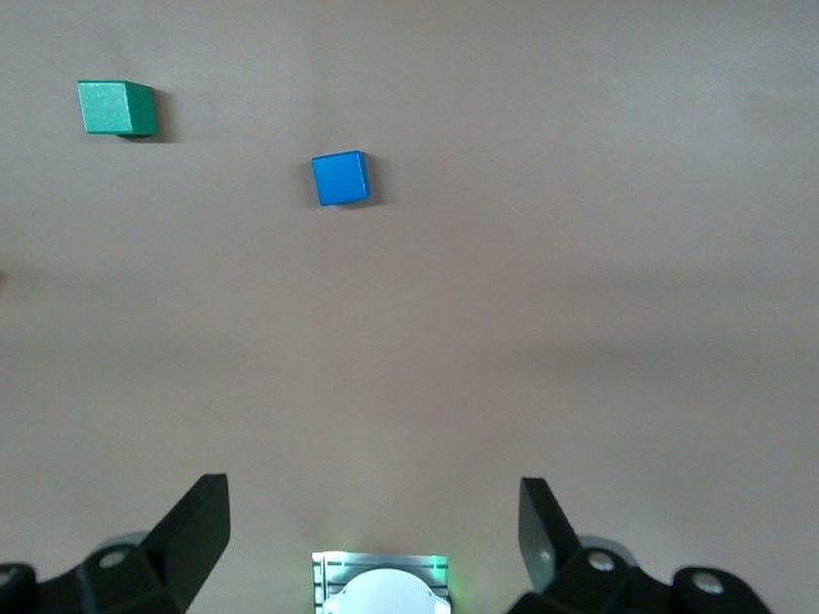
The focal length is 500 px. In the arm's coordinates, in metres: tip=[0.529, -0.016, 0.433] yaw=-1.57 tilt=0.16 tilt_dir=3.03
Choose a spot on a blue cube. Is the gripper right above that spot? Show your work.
Blue cube: pixel (339, 178)
Spot straight below the gripper: (405, 260)
Gap right in the image ≈ -0.067 m
Gap up in the image ≈ 0.095 m
Image right, in the arm's axes = (cos(yaw), sin(yaw)) = (cos(-1.57), sin(-1.57)) = (0.001, -1.000)
Image up, in the arm's axes = (-sin(yaw), cos(yaw)) = (1.000, 0.001)
Move = gap right × image right + gap up × image up = -0.067 × (0.001, -1.000) + 0.095 × (1.000, 0.001) = (0.095, 0.067) m
New position = tip + move = (0.529, -0.016) + (0.095, 0.067) = (0.624, 0.051) m
Distance to move = √(0.095² + 0.067²) = 0.116 m
Lined up (within 0.02 m)? 0.116 ≥ 0.02, so no
